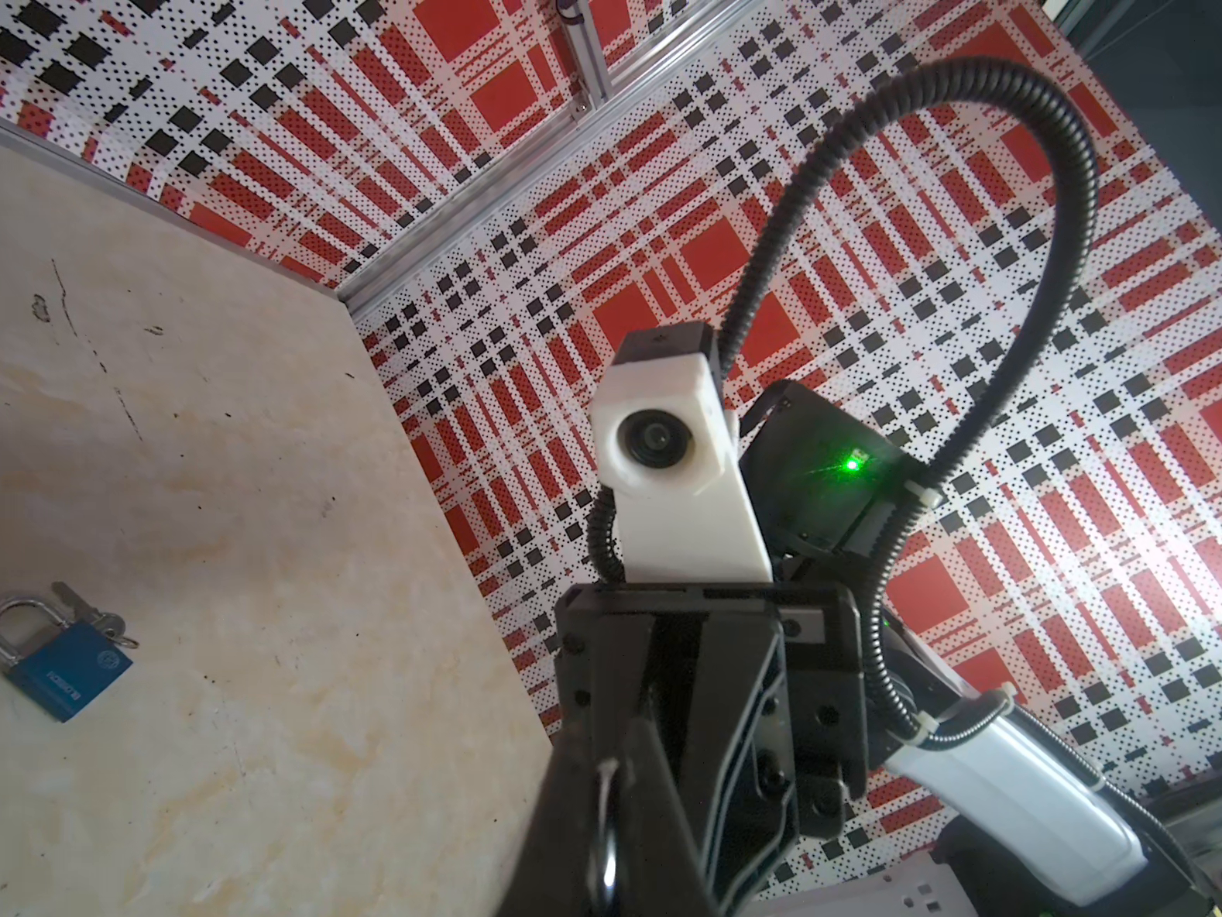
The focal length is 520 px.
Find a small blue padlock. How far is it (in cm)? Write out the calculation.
Position in the image: (76, 666)
Edges: (16, 594), (103, 689)
Size in pixels = sqrt((103 - 16)^2 + (689 - 594)^2) = 129 px
True size ≈ 6.3 cm
Distance from the camera = focal length * true size / size in pixels = 520 * 6.3 / 129 = 25.4 cm
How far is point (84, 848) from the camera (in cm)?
24.7
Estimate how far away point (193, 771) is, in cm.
30.1
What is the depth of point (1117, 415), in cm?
58.7
